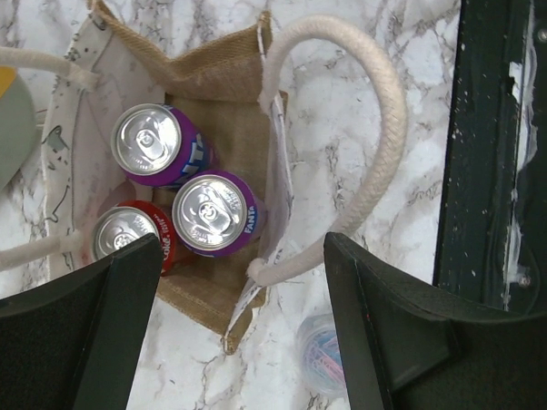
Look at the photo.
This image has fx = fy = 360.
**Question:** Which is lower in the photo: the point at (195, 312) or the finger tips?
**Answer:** The point at (195, 312).

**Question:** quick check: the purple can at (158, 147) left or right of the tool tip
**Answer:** Left.

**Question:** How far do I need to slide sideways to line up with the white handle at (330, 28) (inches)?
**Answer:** 1.4in right.

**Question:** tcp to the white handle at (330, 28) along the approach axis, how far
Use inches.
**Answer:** 2.2in.

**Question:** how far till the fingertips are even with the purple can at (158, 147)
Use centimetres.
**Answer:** 11.4cm.

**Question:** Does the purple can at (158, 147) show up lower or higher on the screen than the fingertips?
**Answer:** Higher.

